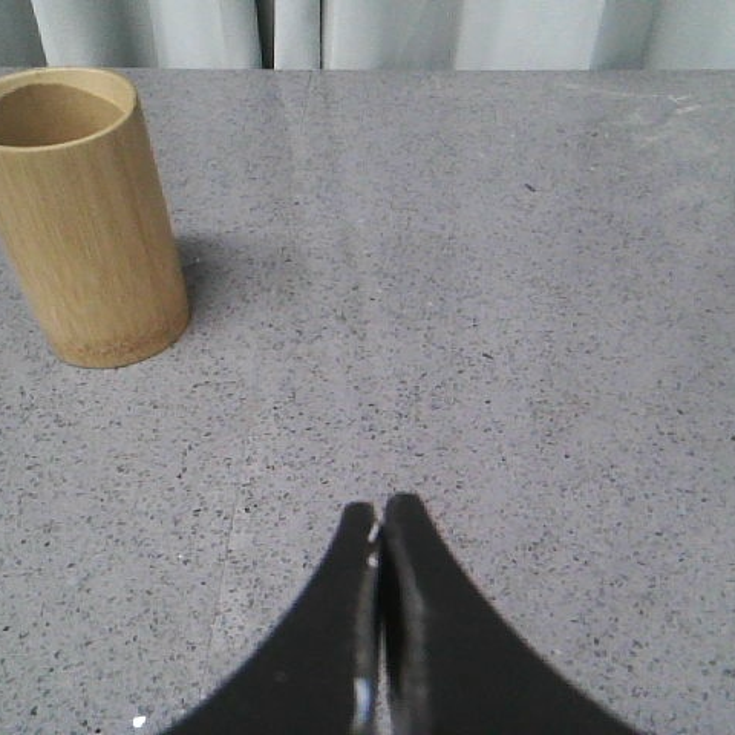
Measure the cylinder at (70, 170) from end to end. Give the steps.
Actual span ~ 14.8 cm
Opposite edges: (27, 70), (150, 354)
Apparent span = sqrt((150 - 27)**2 + (354 - 70)**2) = 309 px
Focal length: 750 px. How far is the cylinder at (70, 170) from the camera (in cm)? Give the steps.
Distance = focal length * actual span / apparent span = 750 * 14.8 / 309 = 35.9 cm
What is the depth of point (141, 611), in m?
0.302
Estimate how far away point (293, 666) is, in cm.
7.1
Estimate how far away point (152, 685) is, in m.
0.281
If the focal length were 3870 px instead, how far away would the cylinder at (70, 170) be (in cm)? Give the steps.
Distance = focal length * actual span / apparent span = 3870 * 14.8 / 309 = 185.4 cm
